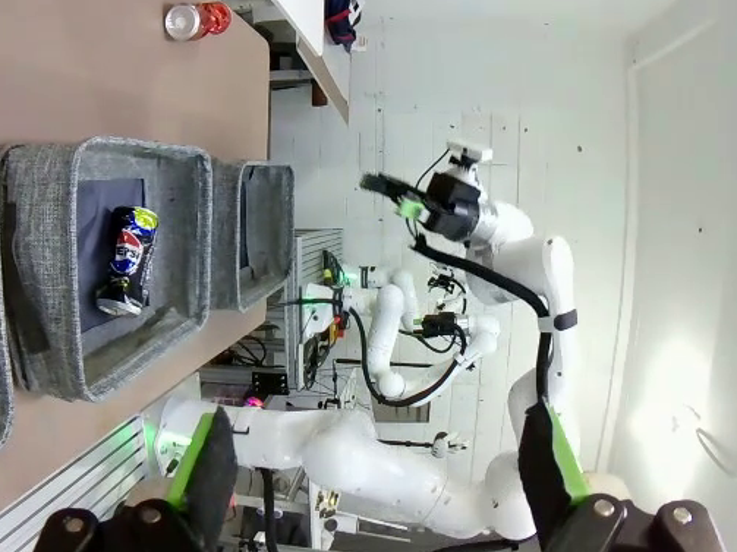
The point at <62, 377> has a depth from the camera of 0.38 m.
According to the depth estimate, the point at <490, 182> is 3.39 m from the camera.
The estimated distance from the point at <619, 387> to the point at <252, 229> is 3.20 m.
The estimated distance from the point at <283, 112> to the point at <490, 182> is 1.49 m.
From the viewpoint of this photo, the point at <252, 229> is 0.98 m away.
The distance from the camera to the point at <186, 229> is 0.63 m.
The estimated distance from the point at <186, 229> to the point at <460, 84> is 3.08 m.
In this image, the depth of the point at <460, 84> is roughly 3.34 m.
